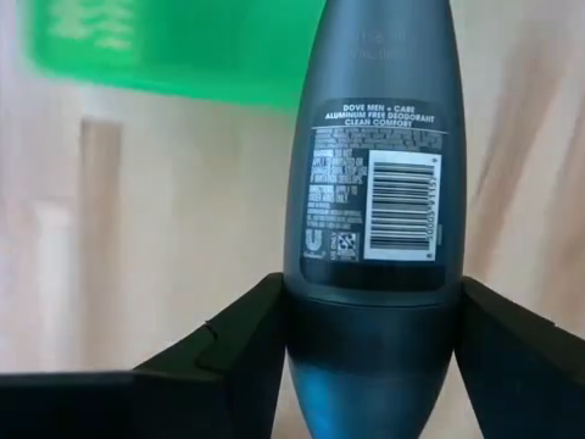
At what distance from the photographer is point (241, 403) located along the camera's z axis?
67mm

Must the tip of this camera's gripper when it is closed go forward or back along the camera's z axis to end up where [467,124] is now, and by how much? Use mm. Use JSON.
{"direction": "forward", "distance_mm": 97}

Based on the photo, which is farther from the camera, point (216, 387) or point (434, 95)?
point (434, 95)

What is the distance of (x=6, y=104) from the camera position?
22.6cm

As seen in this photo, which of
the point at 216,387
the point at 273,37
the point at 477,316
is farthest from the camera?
the point at 273,37

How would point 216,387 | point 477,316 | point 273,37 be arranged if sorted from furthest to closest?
1. point 273,37
2. point 477,316
3. point 216,387

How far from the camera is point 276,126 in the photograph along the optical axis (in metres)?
0.214

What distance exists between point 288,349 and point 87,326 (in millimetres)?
199

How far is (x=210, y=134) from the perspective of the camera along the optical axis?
219mm

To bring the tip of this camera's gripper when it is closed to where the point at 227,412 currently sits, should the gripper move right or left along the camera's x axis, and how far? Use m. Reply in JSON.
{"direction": "left", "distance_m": 0.031}

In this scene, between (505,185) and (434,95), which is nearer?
(434,95)

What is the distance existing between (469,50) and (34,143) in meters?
0.239

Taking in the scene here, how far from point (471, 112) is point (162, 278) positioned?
0.648 ft

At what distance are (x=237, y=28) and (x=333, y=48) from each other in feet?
0.446

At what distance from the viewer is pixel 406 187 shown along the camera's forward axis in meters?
0.081

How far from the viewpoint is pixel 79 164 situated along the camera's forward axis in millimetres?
229

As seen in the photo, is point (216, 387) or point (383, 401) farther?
point (383, 401)

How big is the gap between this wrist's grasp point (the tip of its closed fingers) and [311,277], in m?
0.029

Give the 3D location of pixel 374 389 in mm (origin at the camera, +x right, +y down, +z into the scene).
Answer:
(18, 36, 82)

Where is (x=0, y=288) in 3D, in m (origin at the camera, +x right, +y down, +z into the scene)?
(-0.171, 0.041, 0.249)

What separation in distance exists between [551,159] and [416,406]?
0.182m

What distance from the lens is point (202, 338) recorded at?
71 mm

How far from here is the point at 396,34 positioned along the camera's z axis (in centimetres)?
8.2

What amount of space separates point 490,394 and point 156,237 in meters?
0.198

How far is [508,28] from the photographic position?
19.3 cm

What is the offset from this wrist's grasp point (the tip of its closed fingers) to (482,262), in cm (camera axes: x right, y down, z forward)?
(8.9, 0.5, 11.1)

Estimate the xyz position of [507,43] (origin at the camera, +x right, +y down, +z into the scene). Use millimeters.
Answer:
(112, -92, 195)
